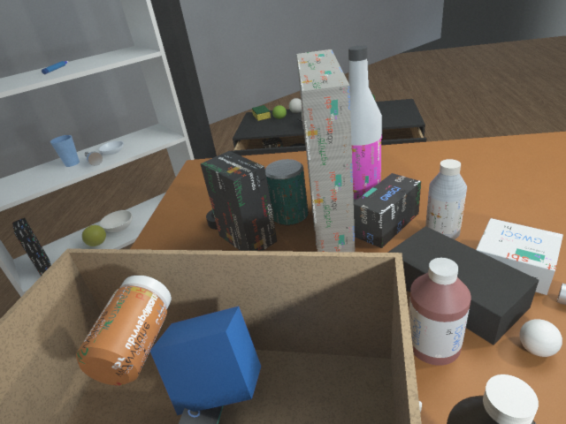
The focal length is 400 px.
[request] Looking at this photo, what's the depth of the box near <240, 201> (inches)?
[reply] 25.0 inches
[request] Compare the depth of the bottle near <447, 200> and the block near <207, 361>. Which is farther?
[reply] the bottle
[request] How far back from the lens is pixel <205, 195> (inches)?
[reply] 35.7 inches
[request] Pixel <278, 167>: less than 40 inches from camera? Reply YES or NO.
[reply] YES
